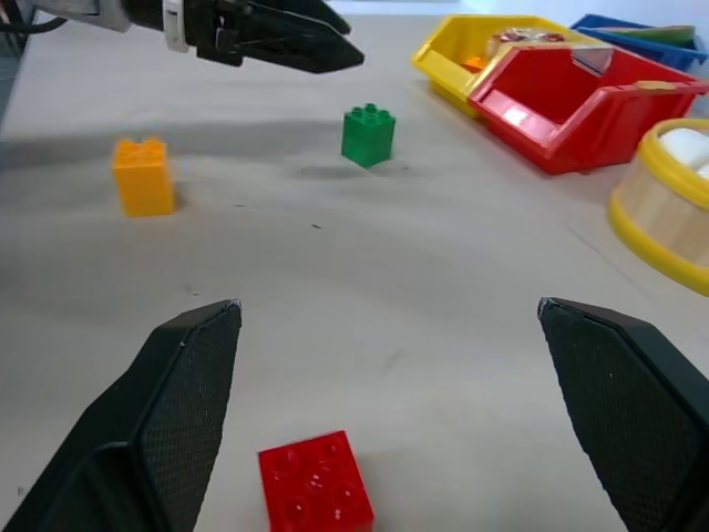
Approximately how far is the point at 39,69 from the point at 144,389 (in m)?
0.542

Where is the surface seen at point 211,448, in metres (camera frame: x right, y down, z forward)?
(-0.025, 0.033, 0.079)

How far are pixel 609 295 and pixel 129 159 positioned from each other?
0.310 meters

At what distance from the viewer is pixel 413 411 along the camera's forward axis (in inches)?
7.80

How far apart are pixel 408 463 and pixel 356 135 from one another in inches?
10.06

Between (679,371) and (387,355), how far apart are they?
16.1 cm

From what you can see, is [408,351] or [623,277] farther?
[623,277]

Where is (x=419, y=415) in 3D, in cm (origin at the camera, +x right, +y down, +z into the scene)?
(3.2, 6.6, 19.7)

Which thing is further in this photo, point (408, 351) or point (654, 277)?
point (654, 277)

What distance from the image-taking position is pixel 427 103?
19.08 inches

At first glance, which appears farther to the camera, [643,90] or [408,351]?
[643,90]

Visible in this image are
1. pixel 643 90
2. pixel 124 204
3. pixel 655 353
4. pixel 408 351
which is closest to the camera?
pixel 655 353

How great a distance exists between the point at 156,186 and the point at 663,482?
0.920ft

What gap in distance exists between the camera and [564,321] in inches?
3.59

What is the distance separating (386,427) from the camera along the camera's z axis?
0.191 m

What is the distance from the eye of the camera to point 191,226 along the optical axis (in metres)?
0.283

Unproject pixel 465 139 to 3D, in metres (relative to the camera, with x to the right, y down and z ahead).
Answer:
(0.114, -0.124, 0.425)

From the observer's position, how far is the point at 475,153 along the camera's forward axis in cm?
40.4

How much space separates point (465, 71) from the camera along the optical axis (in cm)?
45.1

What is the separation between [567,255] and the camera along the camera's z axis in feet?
0.992

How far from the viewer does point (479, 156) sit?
0.401 m

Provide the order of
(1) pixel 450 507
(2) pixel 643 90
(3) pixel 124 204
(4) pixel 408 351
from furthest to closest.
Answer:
(2) pixel 643 90 > (3) pixel 124 204 > (4) pixel 408 351 > (1) pixel 450 507
